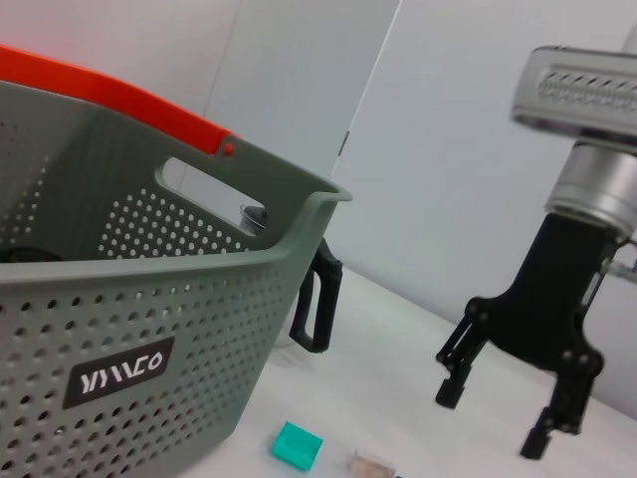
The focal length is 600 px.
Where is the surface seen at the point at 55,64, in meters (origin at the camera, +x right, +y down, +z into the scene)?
(-0.191, -0.132, 0.454)

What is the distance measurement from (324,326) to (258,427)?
137 mm

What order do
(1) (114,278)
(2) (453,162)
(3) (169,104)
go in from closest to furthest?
(1) (114,278) < (3) (169,104) < (2) (453,162)

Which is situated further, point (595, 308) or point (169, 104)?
point (595, 308)

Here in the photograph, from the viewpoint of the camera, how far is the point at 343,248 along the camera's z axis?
1.01m

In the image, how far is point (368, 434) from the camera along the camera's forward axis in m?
0.52

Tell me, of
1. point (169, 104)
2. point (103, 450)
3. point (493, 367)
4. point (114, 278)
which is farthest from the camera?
point (493, 367)

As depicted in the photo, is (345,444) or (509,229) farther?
(509,229)

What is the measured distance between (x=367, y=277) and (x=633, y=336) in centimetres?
39.1

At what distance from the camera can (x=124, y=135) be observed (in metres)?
0.49

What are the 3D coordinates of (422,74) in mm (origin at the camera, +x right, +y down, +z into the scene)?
(168, -257, 929)

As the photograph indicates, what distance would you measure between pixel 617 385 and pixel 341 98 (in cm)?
57.2

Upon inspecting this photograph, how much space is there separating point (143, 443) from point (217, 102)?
0.43 meters

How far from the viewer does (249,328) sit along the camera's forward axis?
1.175 ft

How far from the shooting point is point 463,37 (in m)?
0.90

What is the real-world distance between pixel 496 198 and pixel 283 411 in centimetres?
54.2

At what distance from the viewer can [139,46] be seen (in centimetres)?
53.1

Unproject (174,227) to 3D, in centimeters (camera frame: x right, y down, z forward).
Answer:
(-11.0, -1.2, 48.4)

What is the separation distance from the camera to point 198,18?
1.891ft

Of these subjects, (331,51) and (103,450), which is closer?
(103,450)

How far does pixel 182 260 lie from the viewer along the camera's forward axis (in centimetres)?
26.5

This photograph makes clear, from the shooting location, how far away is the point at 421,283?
96.1 cm

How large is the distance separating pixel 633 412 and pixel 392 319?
0.36 m
